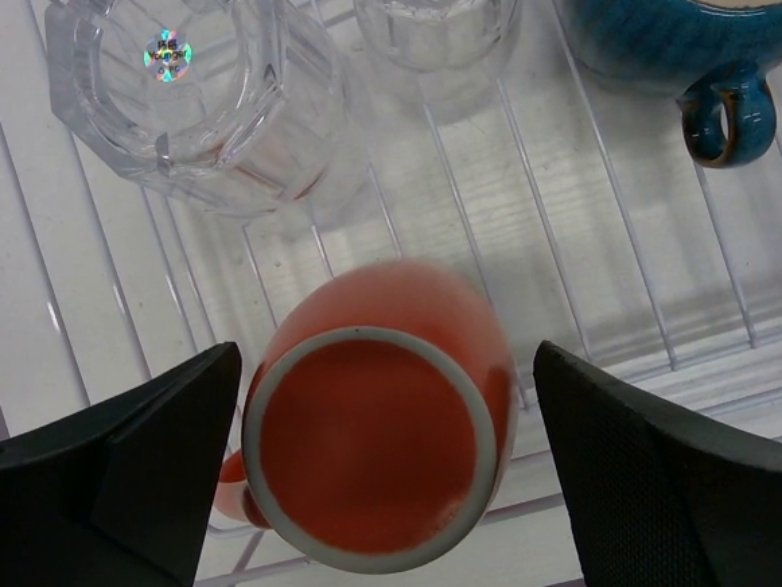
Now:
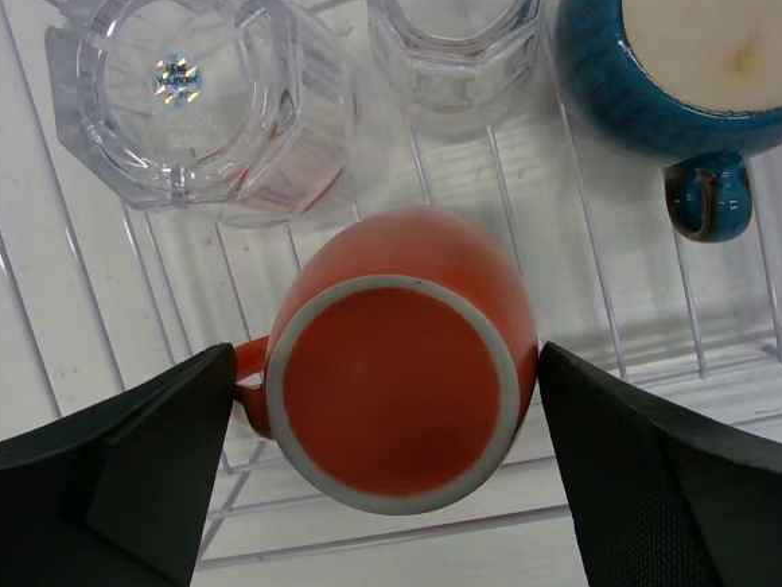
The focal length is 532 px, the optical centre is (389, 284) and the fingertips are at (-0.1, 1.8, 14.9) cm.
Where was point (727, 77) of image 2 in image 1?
out of view
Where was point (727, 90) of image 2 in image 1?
out of view
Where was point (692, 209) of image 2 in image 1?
[712, 142]
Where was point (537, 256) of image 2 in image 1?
[565, 232]
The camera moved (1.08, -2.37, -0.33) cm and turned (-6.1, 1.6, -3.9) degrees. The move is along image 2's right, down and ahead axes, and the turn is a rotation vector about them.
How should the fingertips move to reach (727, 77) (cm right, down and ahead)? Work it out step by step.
Match in image 1: out of view, so can't triangulate
Depth by eye ~ 13.5 cm
Right of the camera = (x - centre x) * depth / focal length = (727 - 389) * 13.5 / 532 = 8.6 cm
Down from the camera = (y - centre y) * depth / focal length = (77 - 284) * 13.5 / 532 = -5.3 cm
From the fingertips = (right, down, depth) - fingertips = (8.6, -5.3, 13.5) - (-0.1, 1.8, 14.9) = (8.7, -7.1, -1.4) cm
Between the fingers? no
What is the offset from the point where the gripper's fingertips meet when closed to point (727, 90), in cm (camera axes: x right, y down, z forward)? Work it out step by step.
Match in image 1: out of view, so can't triangulate
Depth by eye ~ 13.6 cm
Right of the camera ~ 8.8 cm
Down from the camera ~ -5.0 cm
From the fingertips = (right, down, depth) - fingertips = (8.8, -5.0, 13.6) - (-0.1, 1.8, 14.9) = (8.9, -6.8, -1.3) cm
Between the fingers? no
